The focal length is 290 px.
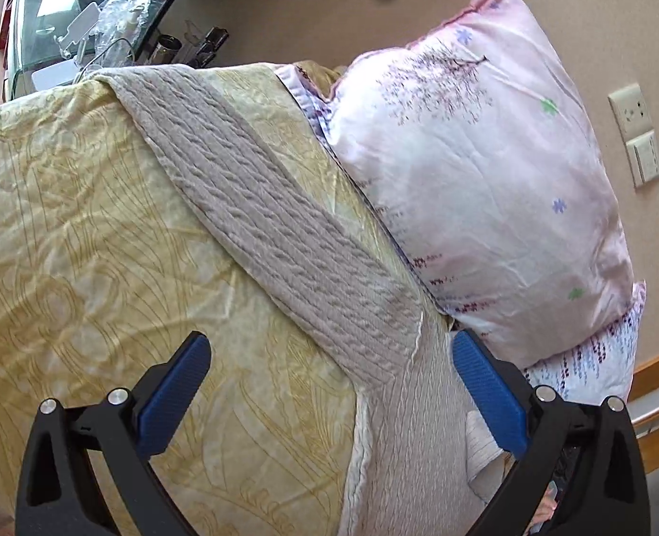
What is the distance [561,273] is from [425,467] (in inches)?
11.24

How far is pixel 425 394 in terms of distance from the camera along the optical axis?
0.987ft

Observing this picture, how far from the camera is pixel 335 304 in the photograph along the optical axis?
0.24 metres

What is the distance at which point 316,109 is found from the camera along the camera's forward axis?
32.3 cm

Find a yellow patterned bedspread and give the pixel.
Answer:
(73,276)

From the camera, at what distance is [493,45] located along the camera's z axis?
0.816 feet

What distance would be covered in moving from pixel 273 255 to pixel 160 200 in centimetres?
9.0

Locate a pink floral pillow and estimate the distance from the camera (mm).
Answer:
(478, 171), 277 mm

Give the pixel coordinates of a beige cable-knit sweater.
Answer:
(410,442)

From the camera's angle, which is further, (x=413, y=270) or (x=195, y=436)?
(x=413, y=270)

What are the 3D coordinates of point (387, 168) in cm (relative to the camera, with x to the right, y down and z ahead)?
(6.5, -11.1, 31.1)

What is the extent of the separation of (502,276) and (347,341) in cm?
22.3

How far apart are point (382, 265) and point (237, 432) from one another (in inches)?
8.98

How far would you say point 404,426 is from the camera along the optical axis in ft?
0.82

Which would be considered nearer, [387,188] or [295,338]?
[295,338]

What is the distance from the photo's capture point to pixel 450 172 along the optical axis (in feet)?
0.94

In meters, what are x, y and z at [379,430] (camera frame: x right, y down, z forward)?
(0.042, 0.139, 0.218)

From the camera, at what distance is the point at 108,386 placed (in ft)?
0.34

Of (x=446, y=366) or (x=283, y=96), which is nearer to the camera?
(x=283, y=96)

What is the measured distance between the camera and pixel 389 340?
0.28 m
